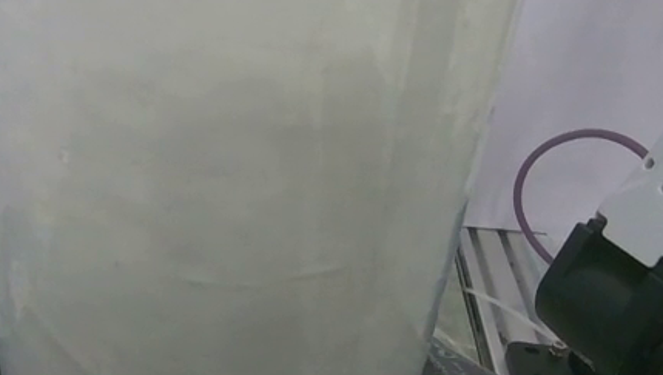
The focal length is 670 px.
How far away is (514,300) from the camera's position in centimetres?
59.0

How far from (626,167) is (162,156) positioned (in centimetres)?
68.1

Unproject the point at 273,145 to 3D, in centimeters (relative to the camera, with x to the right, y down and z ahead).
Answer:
(-0.5, -0.4, 6.0)

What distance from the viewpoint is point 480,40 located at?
68 millimetres

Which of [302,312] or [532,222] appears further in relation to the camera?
[532,222]

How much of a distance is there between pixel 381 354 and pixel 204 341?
0.023 meters

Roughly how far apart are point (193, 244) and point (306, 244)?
0.036 feet

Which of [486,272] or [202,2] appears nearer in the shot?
[202,2]

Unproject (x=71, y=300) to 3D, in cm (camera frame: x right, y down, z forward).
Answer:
(-2.7, 1.2, 6.6)

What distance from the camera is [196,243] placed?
0.062 m

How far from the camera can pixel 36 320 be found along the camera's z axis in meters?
0.070

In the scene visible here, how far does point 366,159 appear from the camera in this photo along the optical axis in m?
0.064

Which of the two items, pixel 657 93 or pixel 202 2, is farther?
pixel 657 93

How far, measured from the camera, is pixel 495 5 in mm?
67

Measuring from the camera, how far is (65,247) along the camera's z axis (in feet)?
0.209

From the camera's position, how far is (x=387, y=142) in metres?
0.064

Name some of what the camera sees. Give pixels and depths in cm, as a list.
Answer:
- tube (224, 241): 6.3 cm

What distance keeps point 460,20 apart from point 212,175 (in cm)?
2.7
